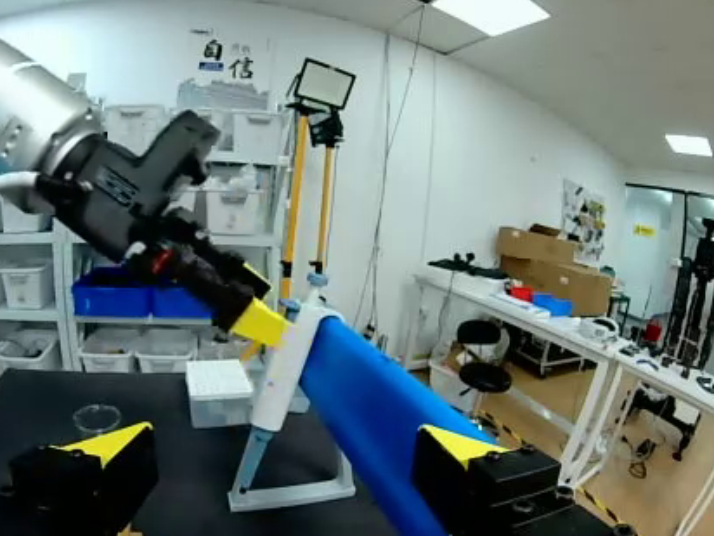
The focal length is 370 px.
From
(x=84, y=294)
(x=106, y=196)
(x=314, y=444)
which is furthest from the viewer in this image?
(x=84, y=294)

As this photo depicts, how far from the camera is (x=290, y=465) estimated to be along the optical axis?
46.3 cm

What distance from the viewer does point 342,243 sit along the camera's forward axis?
259.8cm

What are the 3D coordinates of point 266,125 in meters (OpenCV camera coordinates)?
(-0.435, -0.732, 1.725)

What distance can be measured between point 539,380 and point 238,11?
12.048 feet

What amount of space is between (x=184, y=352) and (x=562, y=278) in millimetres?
2872

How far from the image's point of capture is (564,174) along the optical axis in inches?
145.15

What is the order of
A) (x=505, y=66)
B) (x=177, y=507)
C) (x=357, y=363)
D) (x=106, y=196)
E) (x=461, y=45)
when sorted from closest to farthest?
(x=106, y=196), (x=357, y=363), (x=177, y=507), (x=461, y=45), (x=505, y=66)

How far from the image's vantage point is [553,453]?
1.720m

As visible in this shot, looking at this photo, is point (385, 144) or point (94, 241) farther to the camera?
point (385, 144)

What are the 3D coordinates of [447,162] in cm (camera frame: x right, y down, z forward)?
(78.1, -88.2, 292.3)

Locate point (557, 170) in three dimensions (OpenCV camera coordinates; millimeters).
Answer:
(2310, -1120, 3615)

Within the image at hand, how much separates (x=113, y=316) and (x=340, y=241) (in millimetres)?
1584

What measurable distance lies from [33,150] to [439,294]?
292.1 cm

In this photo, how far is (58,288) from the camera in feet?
4.532

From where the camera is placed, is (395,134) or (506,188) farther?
(506,188)

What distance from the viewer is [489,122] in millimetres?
3080

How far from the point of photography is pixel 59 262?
137.4 centimetres

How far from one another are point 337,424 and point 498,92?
3673 mm

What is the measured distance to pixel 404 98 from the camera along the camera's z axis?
8.714 ft

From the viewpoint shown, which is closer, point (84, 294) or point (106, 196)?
point (106, 196)

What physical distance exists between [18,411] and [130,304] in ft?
4.078

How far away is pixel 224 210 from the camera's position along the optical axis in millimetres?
1664
